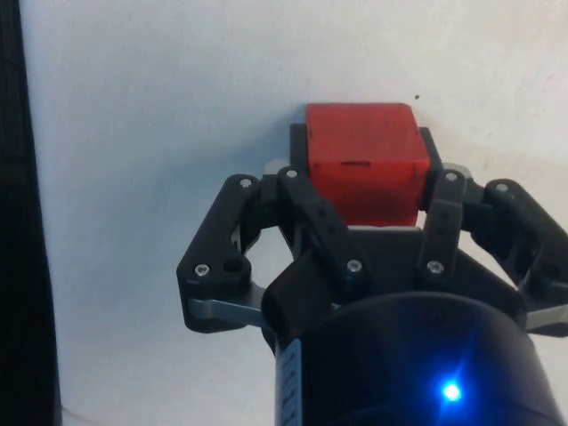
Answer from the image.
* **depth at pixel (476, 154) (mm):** 275
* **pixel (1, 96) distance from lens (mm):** 261
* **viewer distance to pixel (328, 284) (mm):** 141
